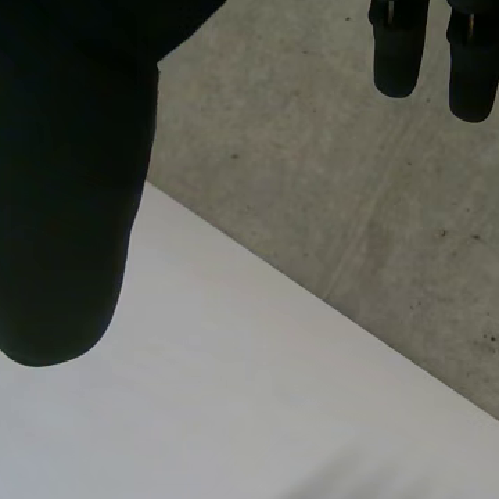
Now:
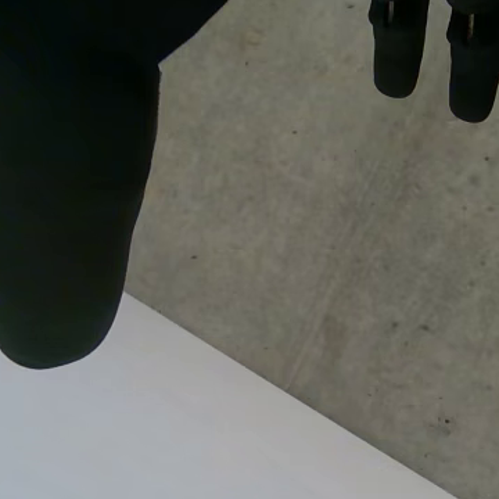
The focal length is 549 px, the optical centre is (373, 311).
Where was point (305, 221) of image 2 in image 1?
[354, 118]
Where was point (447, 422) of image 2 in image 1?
[492, 339]
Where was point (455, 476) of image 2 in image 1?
[497, 397]
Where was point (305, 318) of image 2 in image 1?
[348, 223]
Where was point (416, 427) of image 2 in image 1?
[459, 344]
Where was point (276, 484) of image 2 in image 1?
[310, 379]
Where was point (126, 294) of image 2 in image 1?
[165, 195]
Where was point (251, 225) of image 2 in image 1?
[296, 122]
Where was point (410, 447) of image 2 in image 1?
[452, 364]
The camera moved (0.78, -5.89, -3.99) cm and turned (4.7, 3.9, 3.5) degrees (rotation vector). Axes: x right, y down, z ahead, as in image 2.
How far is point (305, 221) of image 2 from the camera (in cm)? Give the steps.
Match in image 1: (354, 118)
Lens distortion: small
With the camera's turn undone = (354, 118) rotated by (-4.7, -3.9, -3.5) degrees = (307, 169)
Shift in y = 169 − 221 = -52 px
Pixels from centre = 169 − 311 = -142 px
Depth = (focal length × move down − pixels from centre × move ahead) / shift = (549 × (-5.89) − (-142) × (-3.99)) / (-52) = (-3233.61 − 566.58) / (-52) = -3800.19 / (-52) = 73.1 cm
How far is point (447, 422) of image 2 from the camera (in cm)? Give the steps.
Match in image 1: (492, 339)
Lens distortion: small
With the camera's turn undone = (492, 339) rotated by (-4.7, -3.9, -3.5) degrees = (457, 378)
Shift in y = 378 − 422 = -44 px
Pixels from centre = 378 − 311 = 67 px
Depth = (focal length × move down − pixels from centre × move ahead) / shift = (549 × (-5.89) − 67 × (-3.99)) / (-44) = (-3233.61 − (-267.33)) / (-44) = -2966.28 / (-44) = 67.4 cm
